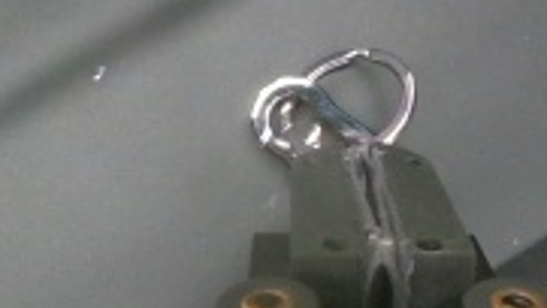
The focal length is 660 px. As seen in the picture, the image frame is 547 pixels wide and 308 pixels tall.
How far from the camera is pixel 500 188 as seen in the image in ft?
0.506

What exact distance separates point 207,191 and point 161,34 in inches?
1.47

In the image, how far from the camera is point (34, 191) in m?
0.147

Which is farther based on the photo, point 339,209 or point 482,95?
point 482,95

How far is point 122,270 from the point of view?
148mm

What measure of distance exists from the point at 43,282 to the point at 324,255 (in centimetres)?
8.9

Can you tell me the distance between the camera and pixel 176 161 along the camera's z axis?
5.87 inches

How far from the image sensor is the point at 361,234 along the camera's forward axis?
86 mm

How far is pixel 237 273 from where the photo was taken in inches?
5.85

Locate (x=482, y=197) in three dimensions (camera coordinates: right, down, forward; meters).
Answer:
(0.049, 0.010, 0.154)

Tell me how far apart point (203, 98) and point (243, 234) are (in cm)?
3.2

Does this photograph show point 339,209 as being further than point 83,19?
No

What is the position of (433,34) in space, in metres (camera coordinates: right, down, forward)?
(0.038, -0.028, 0.154)

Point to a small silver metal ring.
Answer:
[285,110]

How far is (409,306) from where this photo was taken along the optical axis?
81 mm

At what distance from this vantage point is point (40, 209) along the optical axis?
0.481 feet

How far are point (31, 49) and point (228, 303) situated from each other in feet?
0.322
